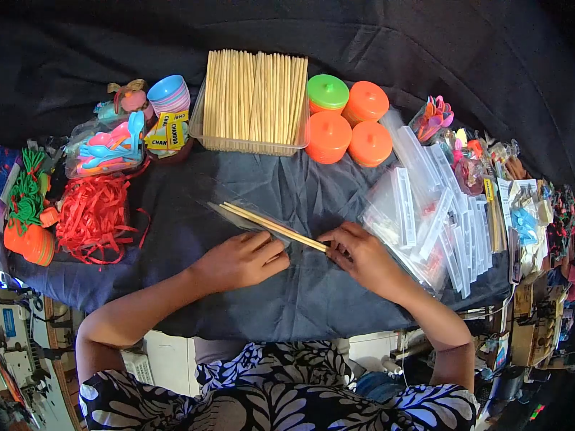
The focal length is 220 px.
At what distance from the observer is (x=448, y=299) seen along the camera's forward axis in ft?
1.122

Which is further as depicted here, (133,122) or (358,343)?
(358,343)

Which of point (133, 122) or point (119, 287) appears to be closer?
point (119, 287)

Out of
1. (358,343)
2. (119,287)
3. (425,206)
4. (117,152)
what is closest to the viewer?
(119,287)

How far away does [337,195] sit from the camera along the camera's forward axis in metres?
0.382

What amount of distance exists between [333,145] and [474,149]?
1.547ft

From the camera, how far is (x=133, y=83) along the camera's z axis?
11.18 inches

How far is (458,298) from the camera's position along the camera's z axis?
346 mm

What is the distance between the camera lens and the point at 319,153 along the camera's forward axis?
37.2 centimetres

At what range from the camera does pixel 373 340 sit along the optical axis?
982 millimetres

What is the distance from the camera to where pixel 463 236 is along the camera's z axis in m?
0.368

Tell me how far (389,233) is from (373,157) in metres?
0.142

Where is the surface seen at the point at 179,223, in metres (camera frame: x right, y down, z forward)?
(-0.173, 0.012, 0.325)

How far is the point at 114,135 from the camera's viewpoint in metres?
0.303

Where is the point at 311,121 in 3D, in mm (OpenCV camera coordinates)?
(42, -159, 353)

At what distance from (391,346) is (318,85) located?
1.276 meters

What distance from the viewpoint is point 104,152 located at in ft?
0.936

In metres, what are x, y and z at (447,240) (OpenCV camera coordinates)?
(0.328, 0.049, 0.366)

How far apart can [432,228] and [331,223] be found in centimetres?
20.7

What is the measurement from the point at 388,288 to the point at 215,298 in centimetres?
24.7

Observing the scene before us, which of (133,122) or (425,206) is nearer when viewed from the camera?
(133,122)

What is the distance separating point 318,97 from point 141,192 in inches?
14.29

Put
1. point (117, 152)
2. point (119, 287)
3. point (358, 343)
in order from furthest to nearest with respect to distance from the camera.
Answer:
point (358, 343) > point (117, 152) > point (119, 287)
